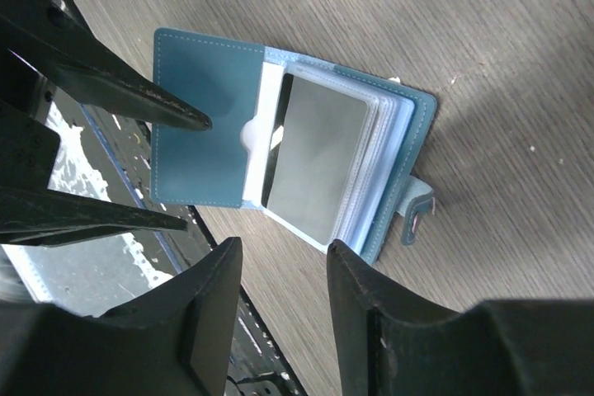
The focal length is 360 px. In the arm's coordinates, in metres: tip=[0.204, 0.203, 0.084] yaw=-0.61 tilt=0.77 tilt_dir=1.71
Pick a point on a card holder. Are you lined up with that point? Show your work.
Card holder: pixel (222, 73)
Going straight down, the gripper lands at: (340, 206)
Error right in the picture ≈ -0.064 m
Error up in the picture ≈ 0.069 m
Picture right, in the arm's axes = (cos(yaw), sin(yaw)) = (cos(-0.61), sin(-0.61)) = (0.820, -0.573)
Picture up, in the arm's axes = (-sin(yaw), cos(yaw)) = (0.573, 0.820)
Move = error right * picture right + error up * picture up = -0.064 * (0.820, -0.573) + 0.069 * (0.573, 0.820) = (-0.013, 0.093) m
New position = tip + move = (0.204, 0.203) + (-0.013, 0.093) = (0.191, 0.296) m
Distance to move = sqrt((-0.013)^2 + 0.093^2) = 0.094 m
Lined up (within 0.02 m)? 0.094 >= 0.02, so no
